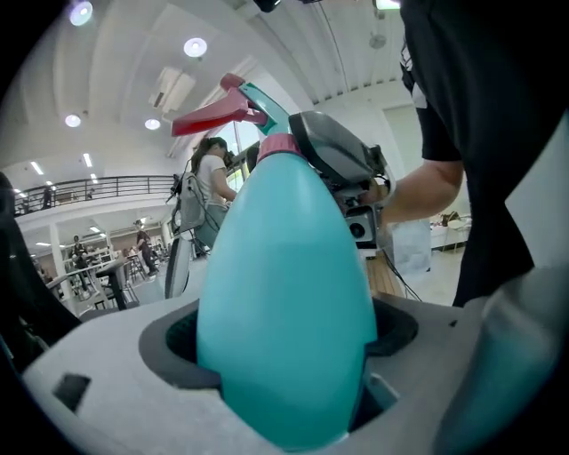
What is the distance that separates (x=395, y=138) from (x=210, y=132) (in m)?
5.217

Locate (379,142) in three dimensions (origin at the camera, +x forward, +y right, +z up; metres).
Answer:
(1.604, 1.423, 1.290)

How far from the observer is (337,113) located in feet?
5.734

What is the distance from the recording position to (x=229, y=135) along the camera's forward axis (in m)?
3.318

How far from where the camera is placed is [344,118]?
172.8cm

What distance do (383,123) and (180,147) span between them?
6416 millimetres

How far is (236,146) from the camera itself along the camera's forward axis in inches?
127.36

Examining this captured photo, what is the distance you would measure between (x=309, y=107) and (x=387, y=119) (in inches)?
48.10

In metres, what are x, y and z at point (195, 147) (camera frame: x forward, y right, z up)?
(4.242, -3.562, 3.159)

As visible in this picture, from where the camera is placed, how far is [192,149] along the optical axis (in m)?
4.278

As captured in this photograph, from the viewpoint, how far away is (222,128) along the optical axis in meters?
3.453

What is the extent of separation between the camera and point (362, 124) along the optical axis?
163.9cm

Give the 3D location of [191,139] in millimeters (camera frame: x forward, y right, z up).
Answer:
(3808, -3447, 3236)

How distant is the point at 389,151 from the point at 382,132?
0.317 meters

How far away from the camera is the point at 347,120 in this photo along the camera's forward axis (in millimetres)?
1720

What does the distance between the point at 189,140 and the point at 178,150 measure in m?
0.844

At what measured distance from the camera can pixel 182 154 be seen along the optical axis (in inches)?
169.42
